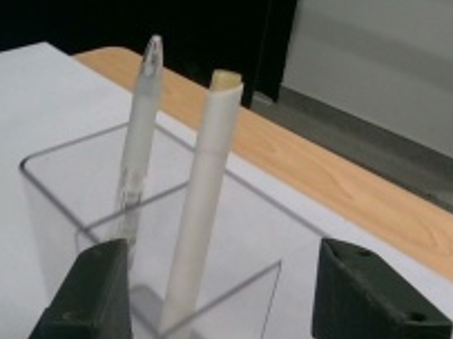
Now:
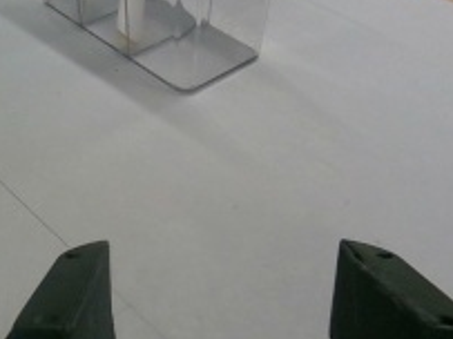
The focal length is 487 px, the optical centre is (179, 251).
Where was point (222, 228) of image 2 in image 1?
out of view
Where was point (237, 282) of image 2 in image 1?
out of view
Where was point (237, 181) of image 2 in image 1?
out of view
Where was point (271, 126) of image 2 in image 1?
out of view
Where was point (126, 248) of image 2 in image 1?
out of view
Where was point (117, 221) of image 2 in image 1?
out of view
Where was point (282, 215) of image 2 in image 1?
out of view
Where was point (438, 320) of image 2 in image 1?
on the gripper
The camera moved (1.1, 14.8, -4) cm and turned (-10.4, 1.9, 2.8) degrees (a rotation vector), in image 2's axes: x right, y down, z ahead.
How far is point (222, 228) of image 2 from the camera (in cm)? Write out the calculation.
In image 1: out of view, so can't triangulate
Estimated depth ≈ 18.7 cm
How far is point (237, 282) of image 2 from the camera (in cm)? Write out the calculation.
In image 1: out of view, so can't triangulate
Estimated depth ≈ 17.3 cm
